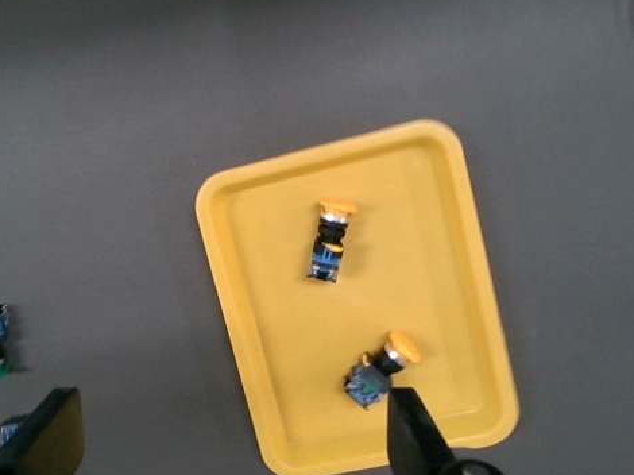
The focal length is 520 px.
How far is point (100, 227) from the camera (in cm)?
57.3
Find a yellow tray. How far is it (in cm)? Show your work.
Pixel: (414, 277)
Opposite edges: (230, 338), (488, 274)
Apparent size = sqrt((488 - 230)**2 + (338 - 274)**2) = 266 px
Actual size ~ 26.6 cm
Distance from the camera = focal length * actual size / apparent size = 520 * 26.6 / 266 = 52.0 cm
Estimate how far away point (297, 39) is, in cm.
52.8
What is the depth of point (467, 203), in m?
0.502
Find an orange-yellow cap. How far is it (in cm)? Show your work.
Pixel: (404, 344)
Opposite edges: (393, 331), (418, 362)
Apparent size = sqrt((418 - 393)**2 + (362 - 331)**2) = 40 px
Actual size ~ 4.0 cm
Distance from the camera = focal length * actual size / apparent size = 520 * 4.0 / 40 = 52.0 cm
